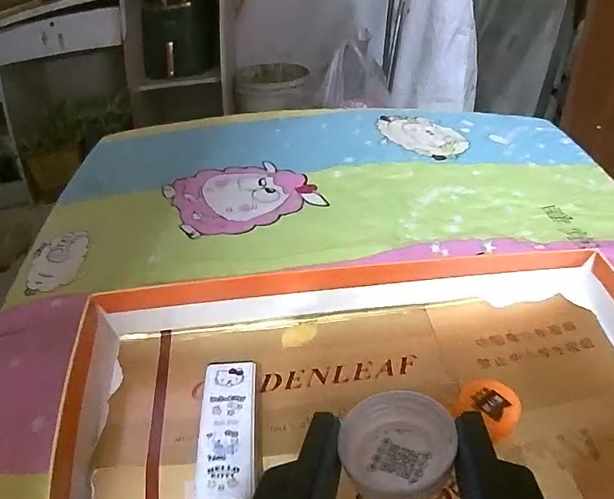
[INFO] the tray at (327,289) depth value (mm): 254
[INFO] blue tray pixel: can't see any blue tray
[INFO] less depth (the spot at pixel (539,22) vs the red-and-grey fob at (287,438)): not in frame
